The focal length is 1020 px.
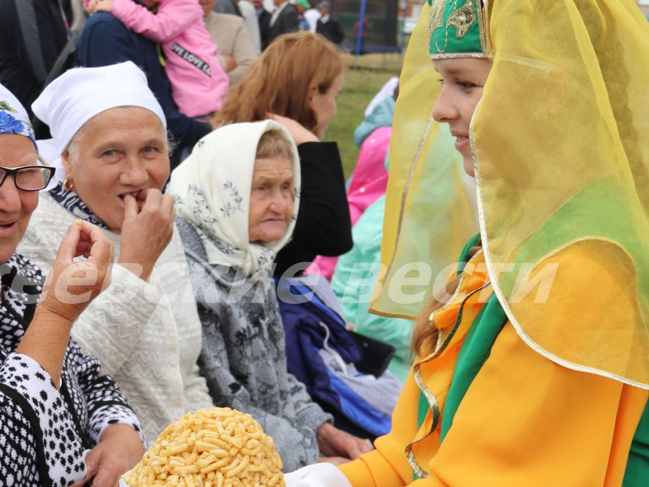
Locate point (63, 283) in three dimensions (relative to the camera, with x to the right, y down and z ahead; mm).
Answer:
(-552, 84, 2110)

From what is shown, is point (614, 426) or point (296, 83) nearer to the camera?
point (614, 426)

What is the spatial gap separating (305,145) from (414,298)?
170 cm

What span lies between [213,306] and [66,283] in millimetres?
1179

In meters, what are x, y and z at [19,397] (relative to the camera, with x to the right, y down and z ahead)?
(-0.59, 0.30, 1.93)

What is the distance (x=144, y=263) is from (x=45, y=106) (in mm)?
744

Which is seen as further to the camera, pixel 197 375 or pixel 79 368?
pixel 197 375

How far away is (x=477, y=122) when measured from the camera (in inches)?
70.5

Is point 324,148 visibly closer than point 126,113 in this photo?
No

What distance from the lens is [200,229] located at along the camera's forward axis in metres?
3.45

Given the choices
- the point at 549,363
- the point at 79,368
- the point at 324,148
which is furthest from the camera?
the point at 324,148

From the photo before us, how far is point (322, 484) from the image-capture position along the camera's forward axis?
1961 mm

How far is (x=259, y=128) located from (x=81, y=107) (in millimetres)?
733

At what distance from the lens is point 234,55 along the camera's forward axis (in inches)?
305

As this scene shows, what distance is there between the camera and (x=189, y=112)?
18.0ft

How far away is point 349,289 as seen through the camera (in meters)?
4.89

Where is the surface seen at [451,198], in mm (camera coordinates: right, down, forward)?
(314, -111, 2608)

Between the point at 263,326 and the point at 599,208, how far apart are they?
1.85 metres

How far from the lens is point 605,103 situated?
5.91 ft

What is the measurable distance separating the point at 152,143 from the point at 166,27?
7.53ft

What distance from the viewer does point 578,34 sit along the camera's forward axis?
1797 mm

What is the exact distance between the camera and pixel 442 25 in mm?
1983

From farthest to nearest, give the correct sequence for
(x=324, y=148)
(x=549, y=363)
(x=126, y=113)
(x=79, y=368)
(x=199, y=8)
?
1. (x=199, y=8)
2. (x=324, y=148)
3. (x=126, y=113)
4. (x=79, y=368)
5. (x=549, y=363)
